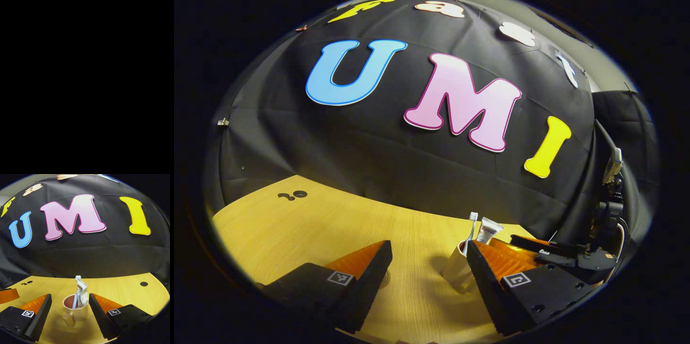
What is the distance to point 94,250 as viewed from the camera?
0.43 metres

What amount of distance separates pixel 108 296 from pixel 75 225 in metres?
0.43

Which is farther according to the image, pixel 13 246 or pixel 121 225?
pixel 13 246

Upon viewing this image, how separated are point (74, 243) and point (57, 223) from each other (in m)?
0.17

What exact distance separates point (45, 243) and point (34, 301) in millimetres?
434

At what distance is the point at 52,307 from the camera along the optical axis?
0.774 feet

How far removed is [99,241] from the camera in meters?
0.40

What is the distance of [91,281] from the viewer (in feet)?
1.50

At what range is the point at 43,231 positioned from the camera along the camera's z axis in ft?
1.31

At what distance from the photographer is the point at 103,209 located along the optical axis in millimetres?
332

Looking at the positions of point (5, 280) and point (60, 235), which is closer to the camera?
point (60, 235)

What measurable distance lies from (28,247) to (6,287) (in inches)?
25.90

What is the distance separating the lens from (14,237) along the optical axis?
41.3 cm

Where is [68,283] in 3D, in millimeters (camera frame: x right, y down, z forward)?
(-102, 184, 463)

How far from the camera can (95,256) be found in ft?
1.45

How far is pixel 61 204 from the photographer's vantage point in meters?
0.33

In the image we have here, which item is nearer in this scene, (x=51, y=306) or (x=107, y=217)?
(x=51, y=306)

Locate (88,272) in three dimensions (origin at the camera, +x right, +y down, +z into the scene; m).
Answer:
(0.026, 0.102, 0.493)

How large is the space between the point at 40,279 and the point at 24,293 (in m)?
0.24

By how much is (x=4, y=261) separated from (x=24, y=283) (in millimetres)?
453

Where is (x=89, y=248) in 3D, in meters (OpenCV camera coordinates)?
(0.027, -0.065, 0.425)
